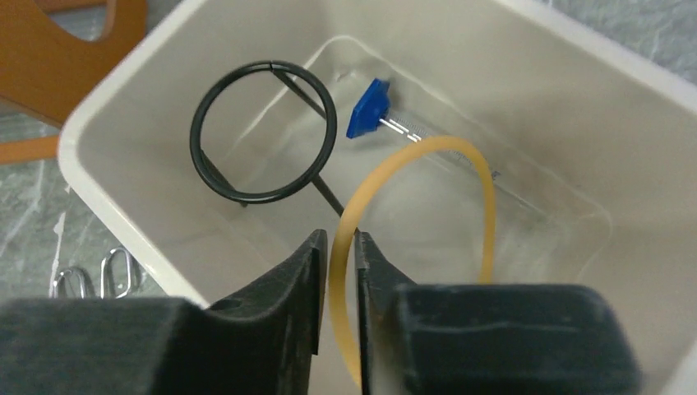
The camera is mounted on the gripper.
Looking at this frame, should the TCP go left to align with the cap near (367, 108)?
No.
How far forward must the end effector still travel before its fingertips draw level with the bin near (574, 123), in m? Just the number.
0.079
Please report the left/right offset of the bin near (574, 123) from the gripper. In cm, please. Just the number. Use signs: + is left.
-13.0
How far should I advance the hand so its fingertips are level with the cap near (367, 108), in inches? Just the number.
5.9
